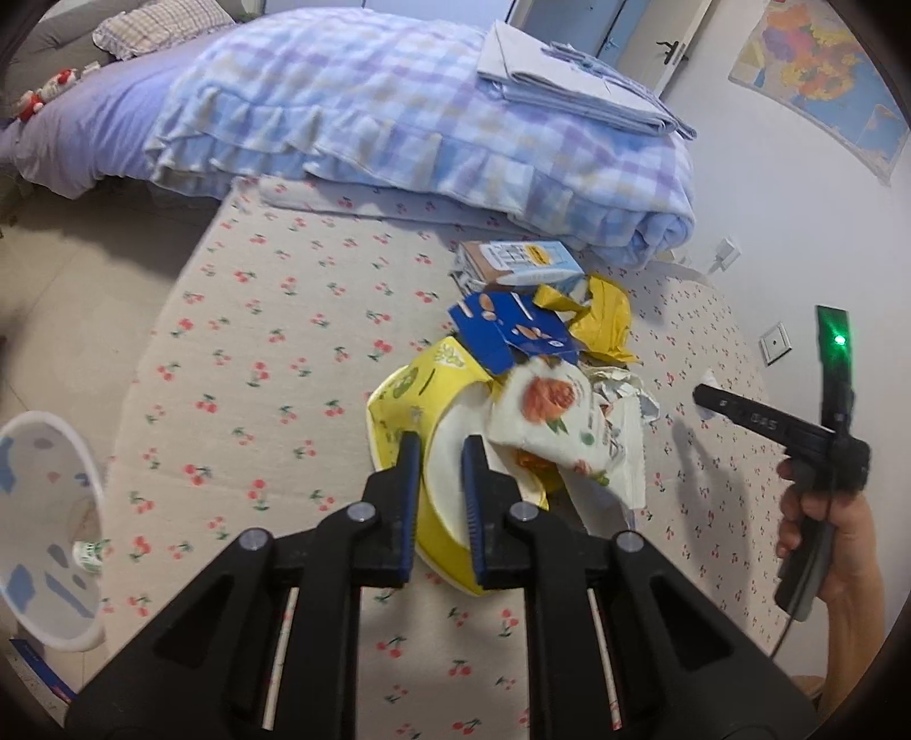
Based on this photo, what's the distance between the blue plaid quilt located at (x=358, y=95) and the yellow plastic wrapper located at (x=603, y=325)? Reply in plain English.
About 32.5 centimetres, straight-line.
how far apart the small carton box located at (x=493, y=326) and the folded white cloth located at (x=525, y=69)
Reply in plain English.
The distance is about 26.0 centimetres.
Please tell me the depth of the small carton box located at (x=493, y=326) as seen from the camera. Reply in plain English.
Somewhere near 23.8 centimetres.
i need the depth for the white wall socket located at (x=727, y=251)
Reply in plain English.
Roughly 79.4 centimetres.
